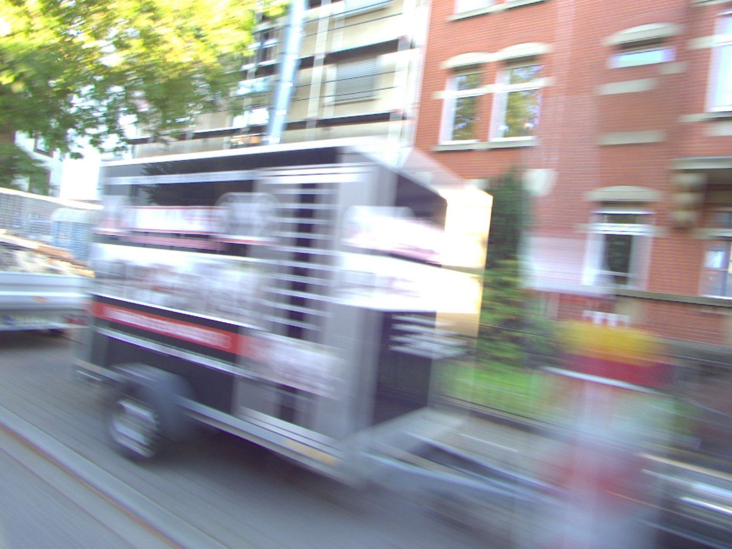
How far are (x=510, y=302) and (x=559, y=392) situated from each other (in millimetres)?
2666

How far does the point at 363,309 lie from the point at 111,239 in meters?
2.67

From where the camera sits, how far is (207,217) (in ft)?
11.2

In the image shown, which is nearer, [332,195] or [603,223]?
[332,195]

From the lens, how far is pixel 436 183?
320 centimetres

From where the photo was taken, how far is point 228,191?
326cm

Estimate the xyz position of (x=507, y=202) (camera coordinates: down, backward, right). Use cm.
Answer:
(-141, -908, 289)

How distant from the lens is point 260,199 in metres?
3.09

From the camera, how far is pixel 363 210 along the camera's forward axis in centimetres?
257

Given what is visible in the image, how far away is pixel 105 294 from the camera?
4154 millimetres

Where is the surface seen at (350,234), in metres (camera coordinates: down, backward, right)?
(-0.22, -2.63, -0.09)

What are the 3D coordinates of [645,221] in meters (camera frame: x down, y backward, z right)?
(-1.16, -9.93, 6.34)

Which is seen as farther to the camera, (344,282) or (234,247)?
(234,247)

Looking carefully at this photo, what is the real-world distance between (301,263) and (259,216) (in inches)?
19.5

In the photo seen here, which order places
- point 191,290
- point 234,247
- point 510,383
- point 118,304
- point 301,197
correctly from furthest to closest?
point 510,383
point 118,304
point 191,290
point 234,247
point 301,197

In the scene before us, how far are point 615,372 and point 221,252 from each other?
260 centimetres

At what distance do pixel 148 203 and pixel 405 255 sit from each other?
7.55 ft

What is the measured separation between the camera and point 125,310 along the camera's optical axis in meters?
3.93

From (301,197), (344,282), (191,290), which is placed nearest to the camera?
(344,282)

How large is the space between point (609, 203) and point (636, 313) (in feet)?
10.2

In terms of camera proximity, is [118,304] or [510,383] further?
[510,383]

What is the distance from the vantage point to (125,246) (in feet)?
12.9

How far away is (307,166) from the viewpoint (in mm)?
2827
